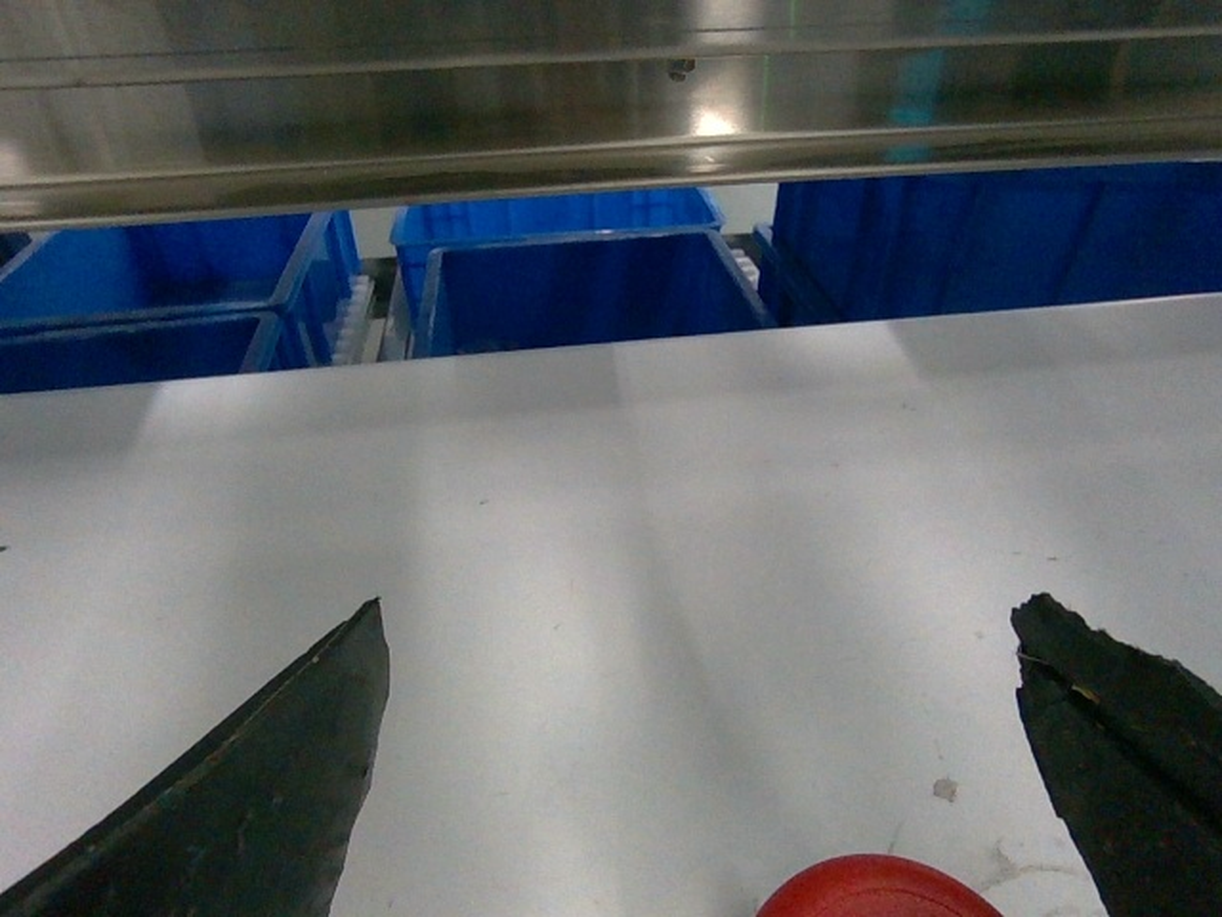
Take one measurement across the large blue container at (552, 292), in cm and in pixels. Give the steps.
Physical size ≈ 34.8 cm
Opposite edges: (424, 303), (744, 277)
Apparent size = √((744 - 424)² + (303 - 277)²) = 321 px
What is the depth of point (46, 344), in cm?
75.6
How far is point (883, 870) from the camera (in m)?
0.158
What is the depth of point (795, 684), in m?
0.201
